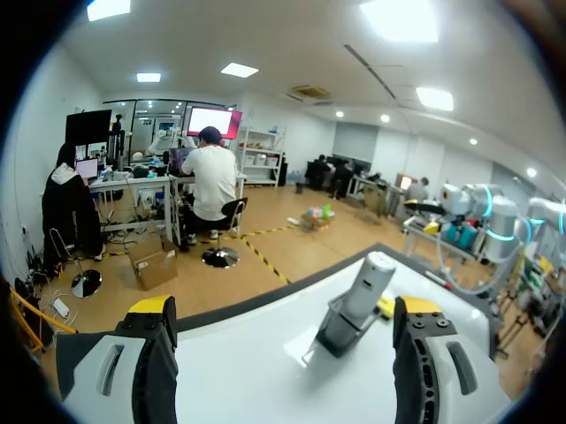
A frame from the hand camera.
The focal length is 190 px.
Operator: What depth would a depth sensor at the camera report for point (319,177)? In m, please.
Robot: Roughly 5.67 metres
Operator: How far into the scene is point (360,132), counting from the camera? In m, please.
Robot: Roughly 4.93 metres
Operator: Depth estimate for point (358,162), please. In m, please.
Robot: Roughly 5.18 metres
Operator: What's the spatial distance between point (358,162) and point (317,60)? In m, please.
Robot: Roughly 3.63 metres
Operator: How far away does point (317,60) sit from the point where this was shot? In m, please.
Robot: Roughly 2.03 metres
